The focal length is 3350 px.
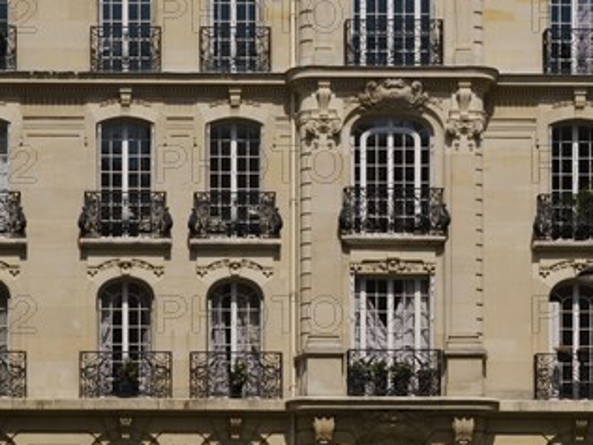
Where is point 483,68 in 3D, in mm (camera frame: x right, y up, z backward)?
(4104, 3382, -73509)

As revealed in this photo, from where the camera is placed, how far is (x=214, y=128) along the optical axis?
74.5 metres

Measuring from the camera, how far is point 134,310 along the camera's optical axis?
243ft

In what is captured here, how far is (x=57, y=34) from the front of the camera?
74.5 m

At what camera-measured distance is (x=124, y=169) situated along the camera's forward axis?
2928 inches

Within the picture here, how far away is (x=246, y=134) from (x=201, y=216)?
7.33 feet

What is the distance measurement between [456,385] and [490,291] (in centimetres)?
230

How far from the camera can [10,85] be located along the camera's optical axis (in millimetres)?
74145

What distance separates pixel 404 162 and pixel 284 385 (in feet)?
18.4

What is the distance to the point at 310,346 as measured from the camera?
7320 cm

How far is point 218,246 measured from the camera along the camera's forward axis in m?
73.8

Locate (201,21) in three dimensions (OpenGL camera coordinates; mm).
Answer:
(-2109, 4470, -74525)

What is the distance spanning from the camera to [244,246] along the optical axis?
73897mm

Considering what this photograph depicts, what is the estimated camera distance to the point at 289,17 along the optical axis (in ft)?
245

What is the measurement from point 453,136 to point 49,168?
8959mm

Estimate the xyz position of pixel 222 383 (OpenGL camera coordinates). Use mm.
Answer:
(-1632, -3553, -73722)

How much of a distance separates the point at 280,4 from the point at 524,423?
10.8m

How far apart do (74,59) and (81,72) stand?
43cm
